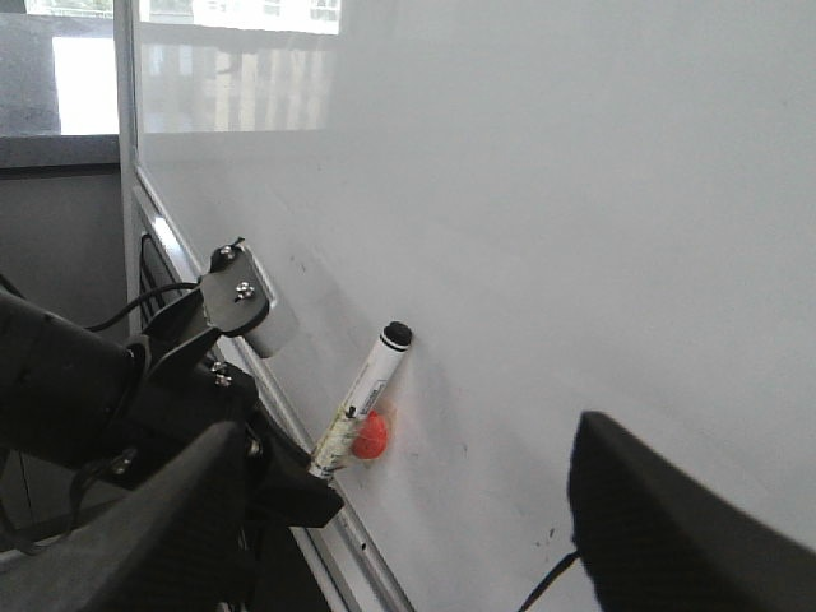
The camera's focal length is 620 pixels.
To be level with the pen, the gripper must still advance one hundred eighty-nine millimetres.
Horizontally, the pen is offset from the gripper to the left.
